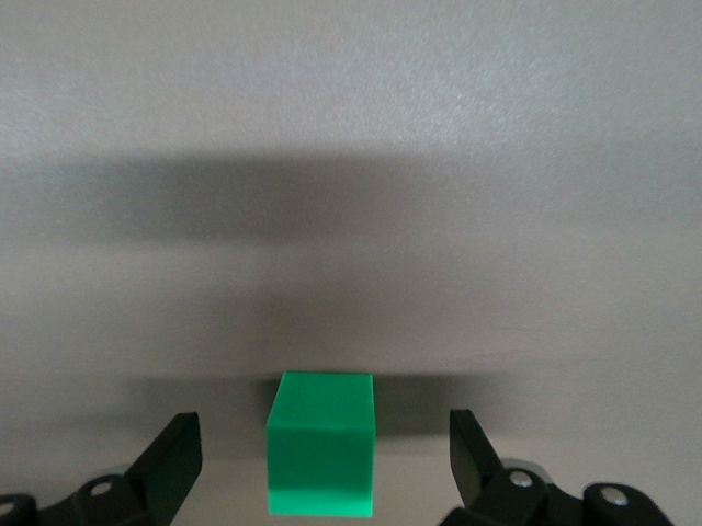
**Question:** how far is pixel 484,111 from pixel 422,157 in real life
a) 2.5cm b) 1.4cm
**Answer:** a

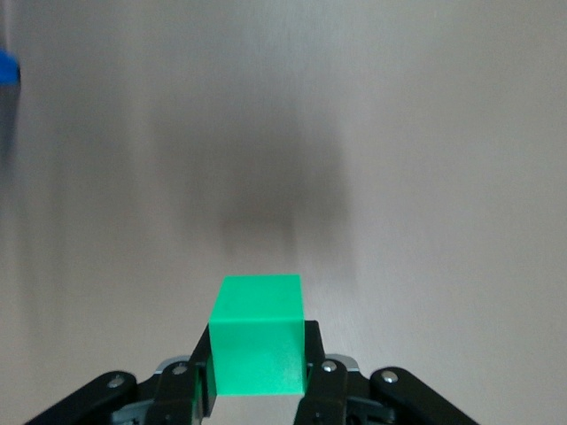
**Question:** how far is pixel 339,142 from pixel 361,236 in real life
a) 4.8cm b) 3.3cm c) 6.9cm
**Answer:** c

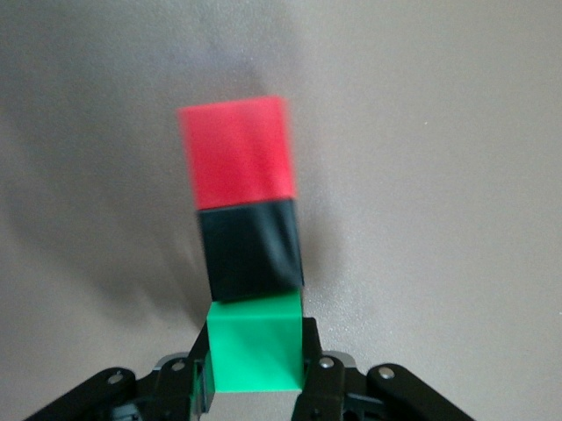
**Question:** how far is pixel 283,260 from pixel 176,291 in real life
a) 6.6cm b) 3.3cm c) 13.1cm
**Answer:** a

